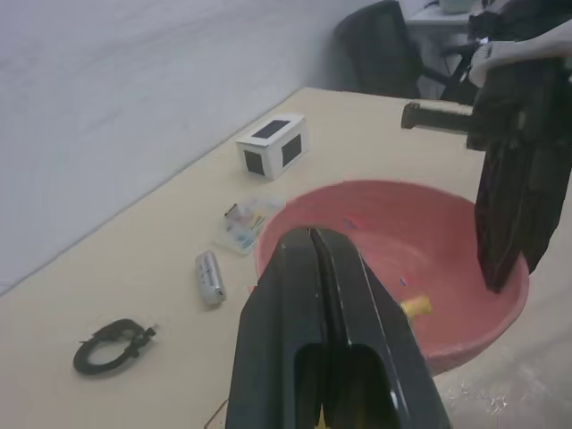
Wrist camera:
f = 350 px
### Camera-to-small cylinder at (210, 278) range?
38.4 cm

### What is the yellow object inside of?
The yellow object is inside the pink bowl.

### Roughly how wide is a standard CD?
About 12 cm

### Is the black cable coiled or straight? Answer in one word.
Coiled

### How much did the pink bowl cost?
Can't tell from the photo.

